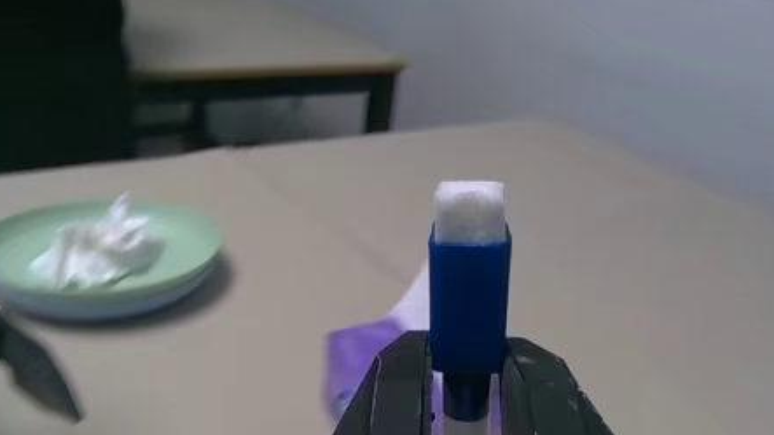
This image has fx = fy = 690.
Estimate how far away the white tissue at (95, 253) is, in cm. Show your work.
Actual size ≈ 9.1 cm
Edge pixels: (45, 280), (146, 227)
Apparent size = √((146 - 45)² + (280 - 227)²) = 114 px
Distance from the camera = focal length × actual size / apparent size = 690 × 9.1 / 114 = 55.1 cm
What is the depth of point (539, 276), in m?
0.695
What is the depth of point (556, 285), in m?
0.680
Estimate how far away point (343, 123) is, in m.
2.424
